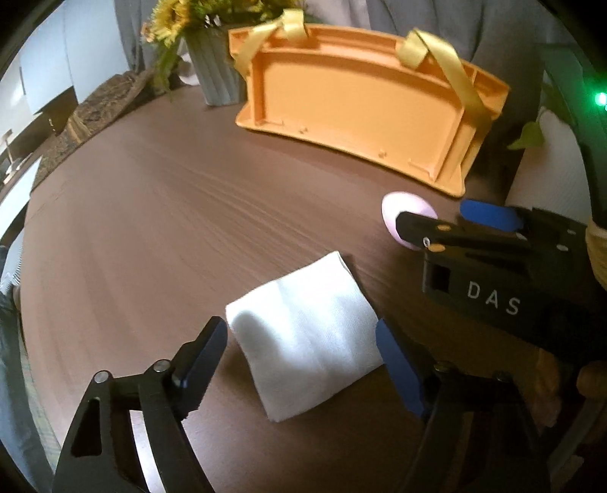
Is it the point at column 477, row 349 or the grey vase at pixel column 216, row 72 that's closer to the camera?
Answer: Looks like the point at column 477, row 349.
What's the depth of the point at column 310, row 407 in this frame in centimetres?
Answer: About 10 cm.
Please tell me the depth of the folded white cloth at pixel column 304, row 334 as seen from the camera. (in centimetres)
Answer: Somewhere near 12 cm.
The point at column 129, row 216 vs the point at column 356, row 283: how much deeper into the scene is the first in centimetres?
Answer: Around 4 cm, I think.
